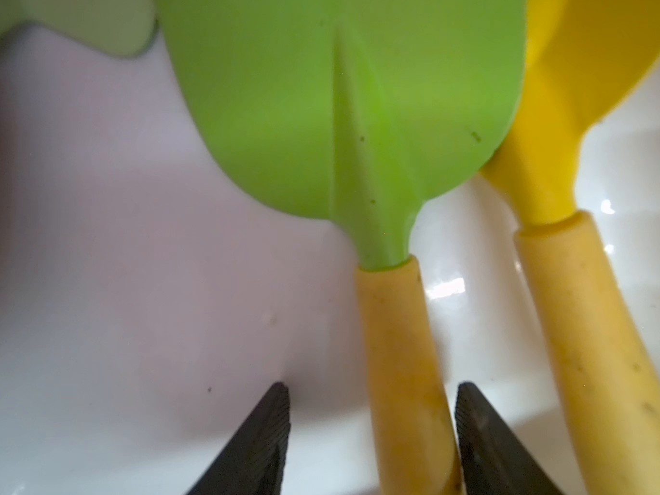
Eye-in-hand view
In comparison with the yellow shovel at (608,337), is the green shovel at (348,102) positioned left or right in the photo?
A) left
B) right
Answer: A) left
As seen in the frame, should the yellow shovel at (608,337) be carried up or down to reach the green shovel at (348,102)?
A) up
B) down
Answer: A) up
